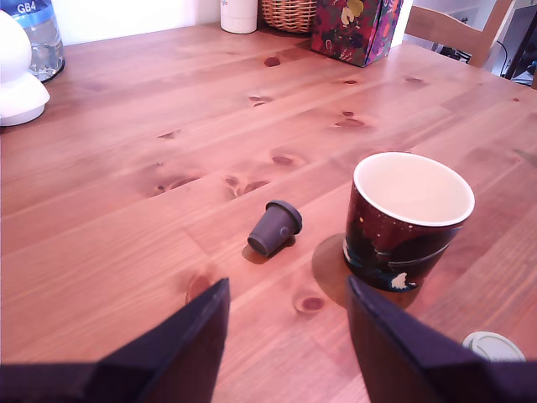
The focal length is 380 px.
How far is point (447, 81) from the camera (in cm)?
62.0
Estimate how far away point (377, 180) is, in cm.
30.5
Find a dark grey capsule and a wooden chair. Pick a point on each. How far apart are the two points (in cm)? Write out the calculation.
Dark grey capsule: pixel (274, 227), depth ≈ 30.3 cm
Wooden chair: pixel (456, 29), depth ≈ 84.8 cm
Difference across the image ≈ 58.0 cm
Depth difference = 84.8 - 30.3 = 54.5 cm
Total distance = sqrt(difference across the image^2 + depth difference^2) = sqrt(58.0^2 + 54.5^2) = 79.6 cm
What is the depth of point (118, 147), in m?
0.415
